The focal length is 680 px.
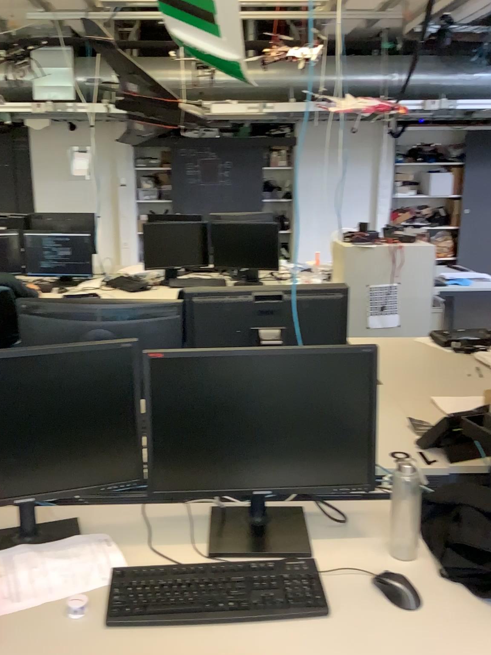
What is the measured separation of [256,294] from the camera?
2231 mm

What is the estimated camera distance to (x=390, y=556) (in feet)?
5.26

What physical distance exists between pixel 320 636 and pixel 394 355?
205 centimetres

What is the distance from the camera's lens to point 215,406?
1604 mm

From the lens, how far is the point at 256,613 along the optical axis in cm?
138

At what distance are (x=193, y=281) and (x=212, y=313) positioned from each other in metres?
0.17

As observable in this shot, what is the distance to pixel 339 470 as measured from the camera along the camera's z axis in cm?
165

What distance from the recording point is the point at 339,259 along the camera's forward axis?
463 cm

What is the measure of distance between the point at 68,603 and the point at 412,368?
202 cm

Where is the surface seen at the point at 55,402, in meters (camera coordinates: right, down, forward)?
(-0.43, 0.17, 1.53)

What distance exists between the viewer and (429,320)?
15.2 feet

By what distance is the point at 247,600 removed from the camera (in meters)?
1.41

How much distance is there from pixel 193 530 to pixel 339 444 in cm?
43

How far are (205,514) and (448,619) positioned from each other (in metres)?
0.65

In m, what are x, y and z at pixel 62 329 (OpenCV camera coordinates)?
(-0.61, 0.01, 2.24)

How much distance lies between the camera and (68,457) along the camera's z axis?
5.13 feet

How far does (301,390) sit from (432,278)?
10.9 ft

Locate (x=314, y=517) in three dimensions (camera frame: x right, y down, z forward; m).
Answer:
(0.18, 0.49, 1.77)

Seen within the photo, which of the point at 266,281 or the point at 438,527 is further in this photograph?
the point at 266,281
